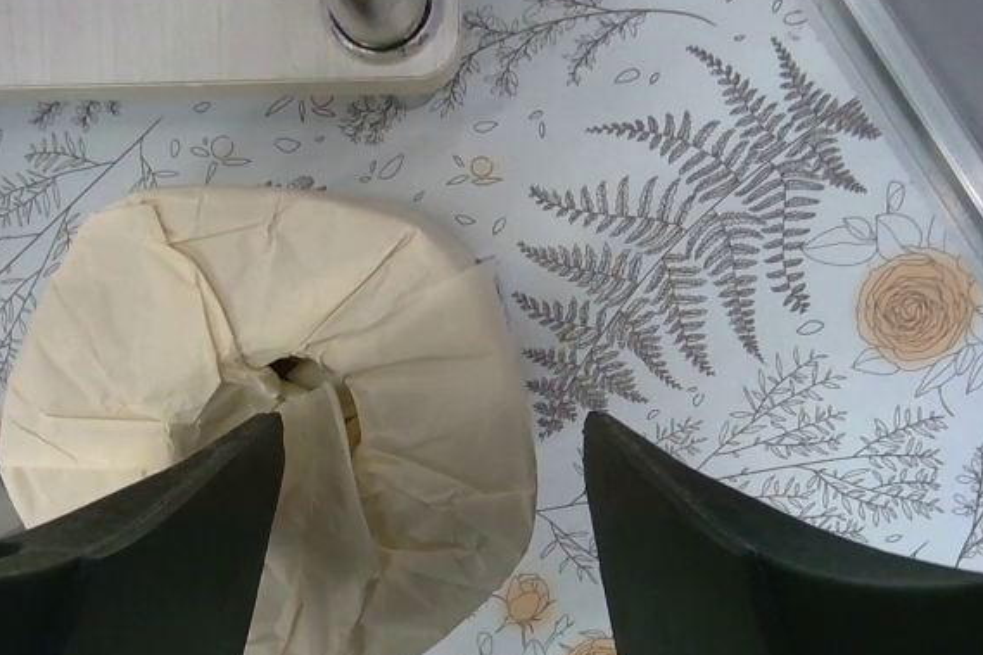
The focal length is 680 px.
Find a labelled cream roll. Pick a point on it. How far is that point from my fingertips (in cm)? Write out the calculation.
Where the fingertips would meet: pixel (431, 430), depth ≈ 14.9 cm
Labelled cream roll: pixel (189, 291), depth ≈ 16.1 cm
Forward = object depth − fingertip depth = 16.1 − 14.9 = 1.2 cm
Right of the fingertips ≈ -5.8 cm
Down from the fingertips ≈ -3.1 cm
Straight-line distance = √(forward² + right² + down²) = √(1.2² + (-5.8)² + (-3.1)²) = 6.7 cm
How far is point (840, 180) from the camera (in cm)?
23.2
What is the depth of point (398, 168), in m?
0.242
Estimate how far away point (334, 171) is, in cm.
24.4
